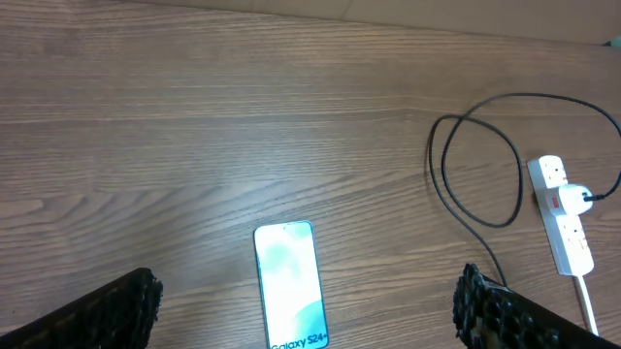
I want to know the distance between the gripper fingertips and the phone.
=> 322 mm
